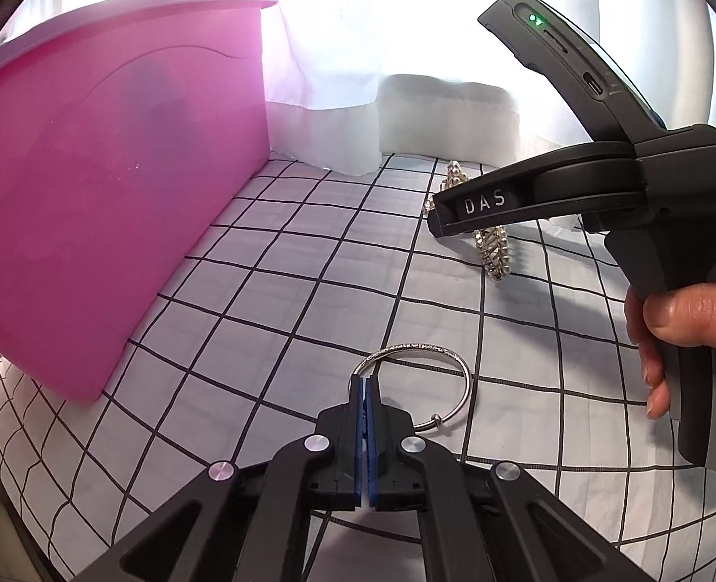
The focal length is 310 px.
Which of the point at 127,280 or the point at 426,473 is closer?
the point at 426,473

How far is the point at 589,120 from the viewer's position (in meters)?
0.069

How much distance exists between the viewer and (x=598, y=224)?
0.339 feet

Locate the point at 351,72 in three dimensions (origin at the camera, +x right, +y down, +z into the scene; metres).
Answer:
(-0.006, -0.184, 0.208)

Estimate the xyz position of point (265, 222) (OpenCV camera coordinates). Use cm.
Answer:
(-7.4, -5.5, 23.0)

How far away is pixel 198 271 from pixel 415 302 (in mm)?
151

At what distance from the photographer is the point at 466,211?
14.6 centimetres

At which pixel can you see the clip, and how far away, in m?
(491, 252), 0.178 m

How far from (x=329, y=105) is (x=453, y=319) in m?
0.205

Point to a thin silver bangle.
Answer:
[455,366]

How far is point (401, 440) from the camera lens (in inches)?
3.11

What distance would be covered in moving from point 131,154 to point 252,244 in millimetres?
112

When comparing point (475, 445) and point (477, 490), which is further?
point (475, 445)

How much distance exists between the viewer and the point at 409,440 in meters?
0.078

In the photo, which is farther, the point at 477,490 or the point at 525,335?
the point at 525,335

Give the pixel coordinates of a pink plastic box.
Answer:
(90, 198)

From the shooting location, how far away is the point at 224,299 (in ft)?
0.584

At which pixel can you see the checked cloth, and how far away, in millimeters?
(274, 292), 180 millimeters

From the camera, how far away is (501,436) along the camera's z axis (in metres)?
0.115

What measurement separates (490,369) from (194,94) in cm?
25.4

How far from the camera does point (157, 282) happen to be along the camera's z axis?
0.591ft
